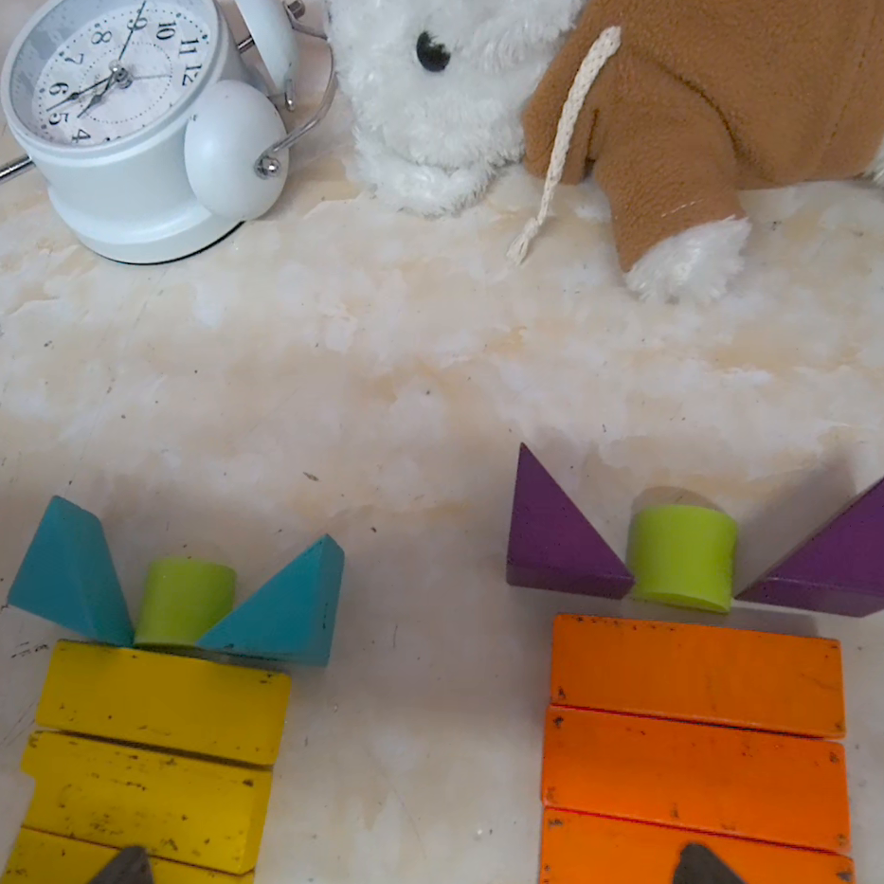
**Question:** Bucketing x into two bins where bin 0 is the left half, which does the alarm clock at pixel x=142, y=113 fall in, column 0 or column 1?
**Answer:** column 0

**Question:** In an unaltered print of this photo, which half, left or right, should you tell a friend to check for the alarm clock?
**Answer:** left

